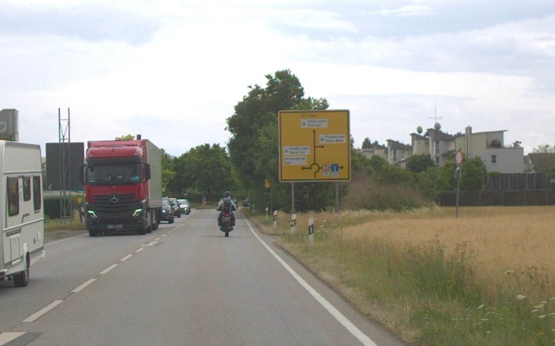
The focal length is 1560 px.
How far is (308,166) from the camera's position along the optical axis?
77042mm

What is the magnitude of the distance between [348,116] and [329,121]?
0.98 m

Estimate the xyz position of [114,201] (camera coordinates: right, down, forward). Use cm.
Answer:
(-676, 118, 6455)

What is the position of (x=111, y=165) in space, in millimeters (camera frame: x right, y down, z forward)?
(-7071, -321, 66400)

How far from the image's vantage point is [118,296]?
74.9ft

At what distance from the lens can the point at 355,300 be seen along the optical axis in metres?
22.6

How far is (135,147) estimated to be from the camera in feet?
213

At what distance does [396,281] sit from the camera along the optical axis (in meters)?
24.4

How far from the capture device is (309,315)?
19.9 metres

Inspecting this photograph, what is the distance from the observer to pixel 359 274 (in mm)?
27730

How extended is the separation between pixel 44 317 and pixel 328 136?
5849 centimetres

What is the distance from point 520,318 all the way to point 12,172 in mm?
11075

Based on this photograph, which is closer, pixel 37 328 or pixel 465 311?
pixel 465 311

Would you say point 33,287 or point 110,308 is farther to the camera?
point 33,287

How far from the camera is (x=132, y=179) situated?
64628mm

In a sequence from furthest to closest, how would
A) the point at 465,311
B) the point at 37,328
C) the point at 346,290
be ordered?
the point at 346,290, the point at 37,328, the point at 465,311

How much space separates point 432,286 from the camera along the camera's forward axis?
21.7 m

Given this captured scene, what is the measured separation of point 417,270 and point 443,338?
30.1 feet

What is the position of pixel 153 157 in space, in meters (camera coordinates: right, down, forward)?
(-5.16, -0.65, 65.00)

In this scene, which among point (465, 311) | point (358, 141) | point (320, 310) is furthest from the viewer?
point (358, 141)

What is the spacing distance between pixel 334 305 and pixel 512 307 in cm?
488

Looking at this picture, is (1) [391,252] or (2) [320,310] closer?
(2) [320,310]

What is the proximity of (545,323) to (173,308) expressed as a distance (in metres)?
6.82
